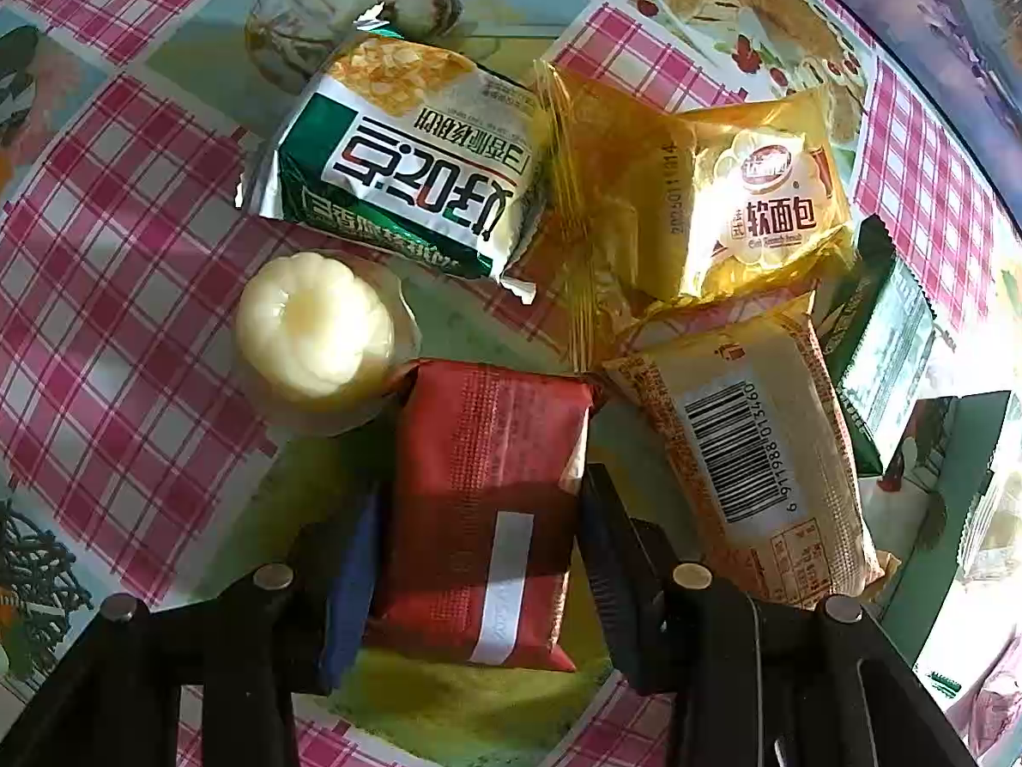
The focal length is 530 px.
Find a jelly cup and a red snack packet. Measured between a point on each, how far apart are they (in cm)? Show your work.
Jelly cup: at (317, 328), depth ≈ 9.8 cm
Red snack packet: at (486, 484), depth ≈ 10.7 cm
Offset across the image ≈ 4.6 cm
Depth offset = 10.7 - 9.8 = 0.9 cm
Total distance = sqrt(offset across the image^2 + depth offset^2) = sqrt(4.6^2 + 0.9^2) = 4.7 cm
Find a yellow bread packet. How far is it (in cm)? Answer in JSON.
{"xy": [734, 199], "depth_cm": 11.3}
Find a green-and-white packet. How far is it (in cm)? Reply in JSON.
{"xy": [408, 172], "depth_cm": 11.4}
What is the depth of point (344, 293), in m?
0.101
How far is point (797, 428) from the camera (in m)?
0.108
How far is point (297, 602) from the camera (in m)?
0.071
